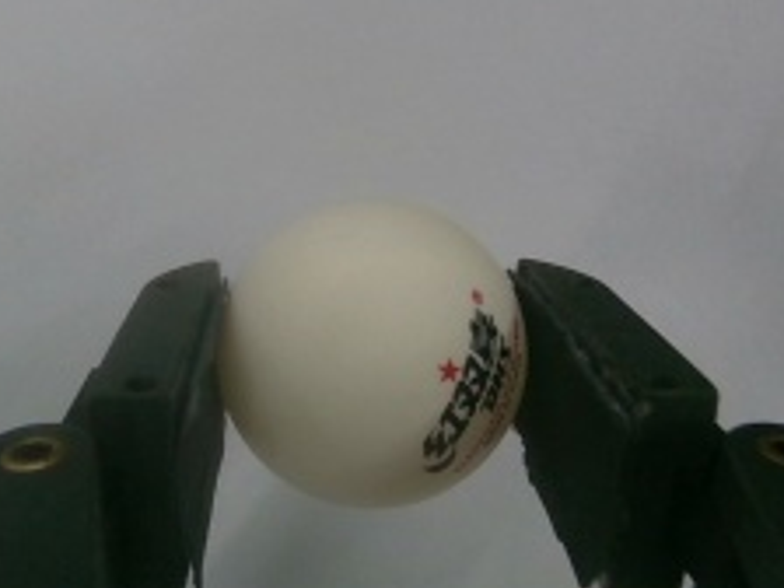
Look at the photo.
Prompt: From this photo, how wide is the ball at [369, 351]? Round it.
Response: roughly 3 centimeters

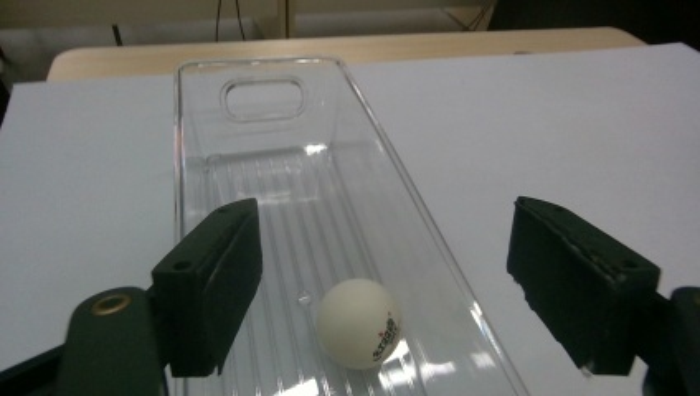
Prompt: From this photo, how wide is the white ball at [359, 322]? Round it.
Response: roughly 4 centimeters

